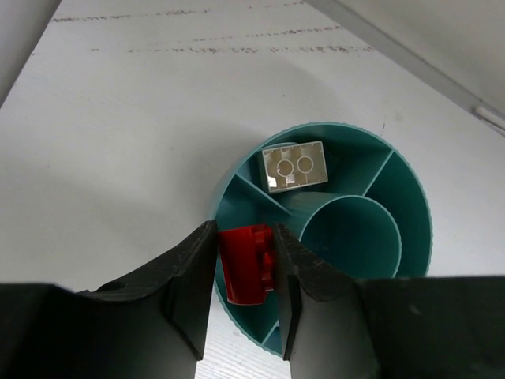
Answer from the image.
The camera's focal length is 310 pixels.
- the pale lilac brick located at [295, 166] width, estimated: 3.3 centimeters
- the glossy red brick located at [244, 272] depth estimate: 14.3 centimeters
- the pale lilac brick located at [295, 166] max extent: 5.0 centimeters
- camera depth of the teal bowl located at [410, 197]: 21.4 centimeters
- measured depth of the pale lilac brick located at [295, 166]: 23.4 centimeters
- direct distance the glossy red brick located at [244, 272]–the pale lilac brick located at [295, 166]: 11.3 centimeters
